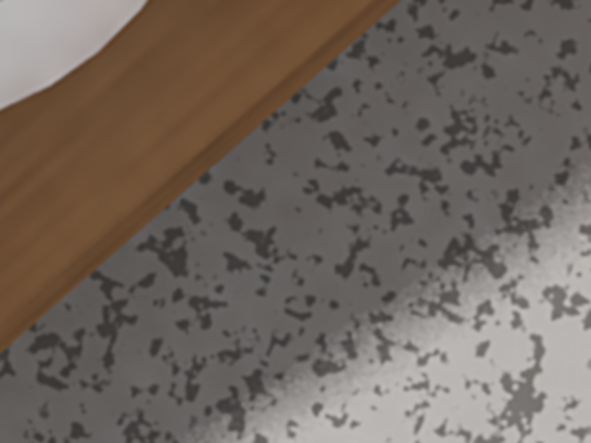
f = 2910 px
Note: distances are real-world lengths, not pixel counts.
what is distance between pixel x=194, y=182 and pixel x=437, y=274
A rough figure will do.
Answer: 4 centimetres
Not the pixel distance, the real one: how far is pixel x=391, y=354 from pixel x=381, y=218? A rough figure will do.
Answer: 2 centimetres
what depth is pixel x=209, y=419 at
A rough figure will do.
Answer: 45 centimetres
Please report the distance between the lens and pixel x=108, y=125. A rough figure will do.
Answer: 45 centimetres
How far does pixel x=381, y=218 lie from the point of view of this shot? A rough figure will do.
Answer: 46 centimetres
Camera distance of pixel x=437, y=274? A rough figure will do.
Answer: 45 centimetres
